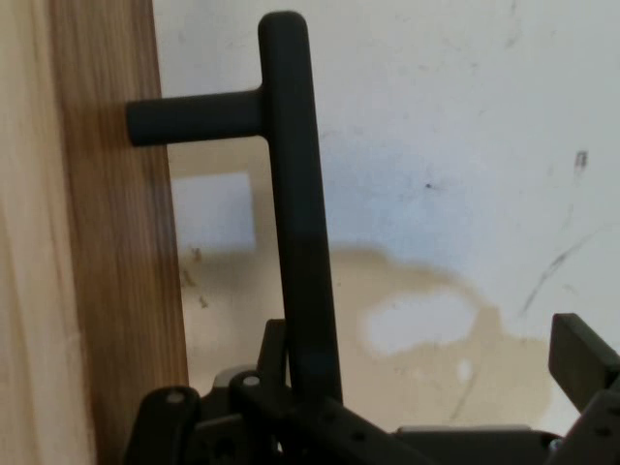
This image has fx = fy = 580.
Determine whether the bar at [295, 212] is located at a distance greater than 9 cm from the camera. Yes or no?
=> Yes
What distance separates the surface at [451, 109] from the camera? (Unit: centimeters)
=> 24.3 cm
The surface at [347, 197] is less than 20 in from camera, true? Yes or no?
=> Yes
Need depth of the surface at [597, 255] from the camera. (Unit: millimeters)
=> 244 mm
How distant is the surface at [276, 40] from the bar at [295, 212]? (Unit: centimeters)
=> 4.5 cm
